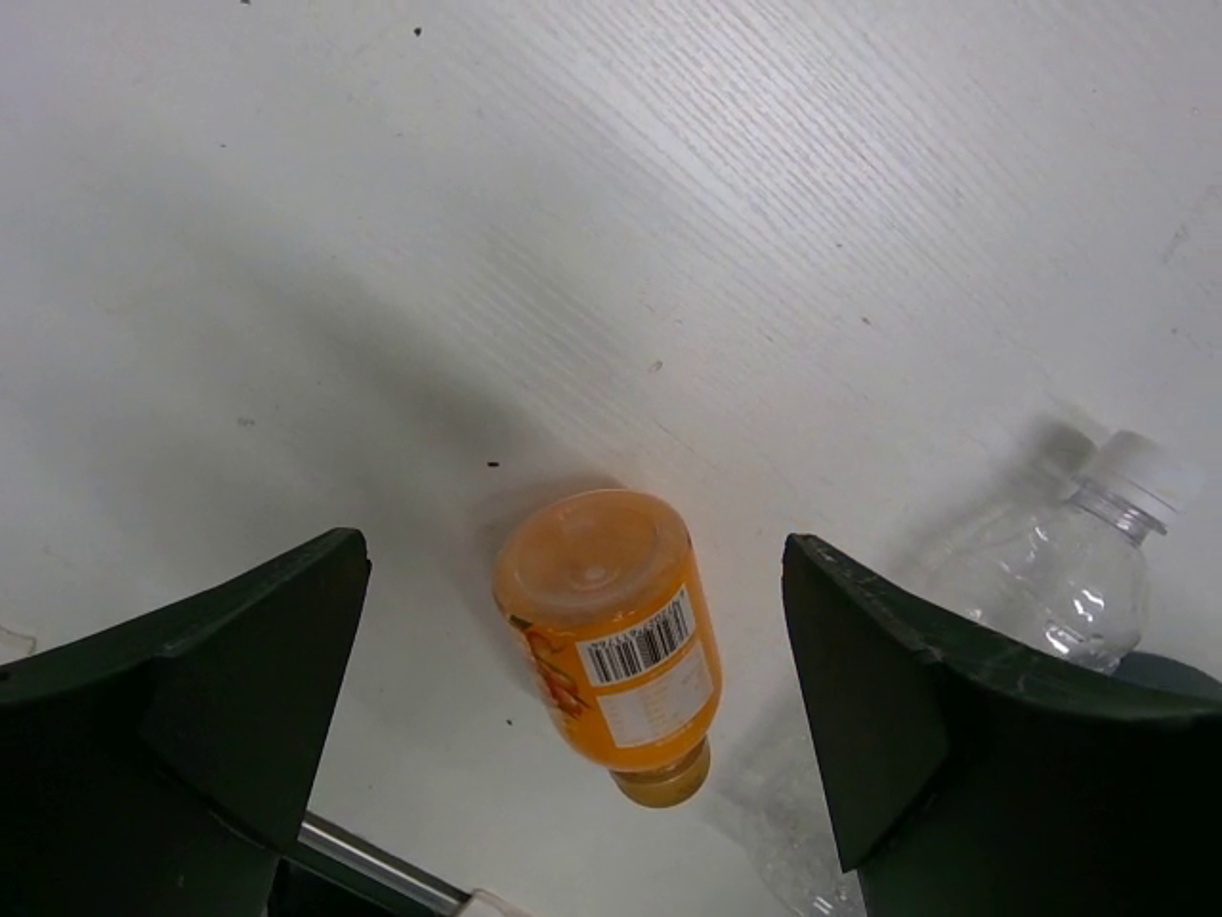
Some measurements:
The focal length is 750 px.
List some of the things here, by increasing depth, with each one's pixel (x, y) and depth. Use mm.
1. orange juice bottle: [602, 593]; 214 mm
2. clear plastic bottle: [1068, 581]; 240 mm

